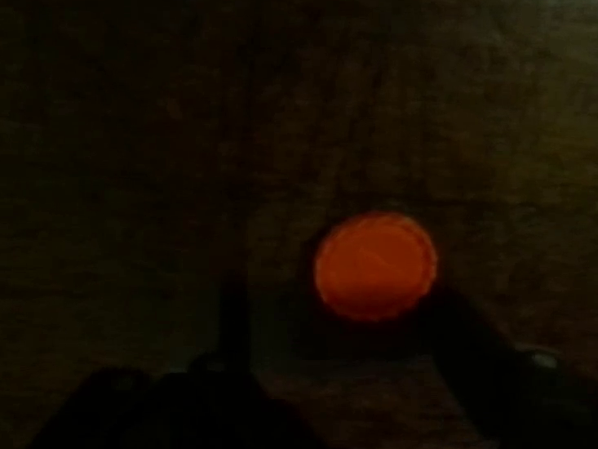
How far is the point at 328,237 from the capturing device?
6.20 inches

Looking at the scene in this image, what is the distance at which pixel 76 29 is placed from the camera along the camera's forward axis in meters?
0.126

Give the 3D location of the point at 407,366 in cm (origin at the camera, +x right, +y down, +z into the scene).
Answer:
(3.3, 4.4, 18.5)

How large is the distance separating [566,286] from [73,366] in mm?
143

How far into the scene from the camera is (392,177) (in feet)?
0.499

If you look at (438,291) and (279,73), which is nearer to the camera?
(279,73)

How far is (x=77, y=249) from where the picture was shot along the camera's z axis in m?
0.152

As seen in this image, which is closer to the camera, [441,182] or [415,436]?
[441,182]

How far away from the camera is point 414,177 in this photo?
0.153m

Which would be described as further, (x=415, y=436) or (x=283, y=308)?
(x=415, y=436)

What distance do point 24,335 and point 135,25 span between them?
0.094 m

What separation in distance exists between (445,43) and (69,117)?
86 mm

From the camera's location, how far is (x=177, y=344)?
0.562ft

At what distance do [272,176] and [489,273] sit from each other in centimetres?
6.7

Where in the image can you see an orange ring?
(376, 267)

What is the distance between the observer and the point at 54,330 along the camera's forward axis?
16.4cm

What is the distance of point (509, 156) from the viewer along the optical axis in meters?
0.153

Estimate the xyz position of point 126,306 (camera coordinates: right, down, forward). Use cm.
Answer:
(-4.8, 2.3, 16.3)
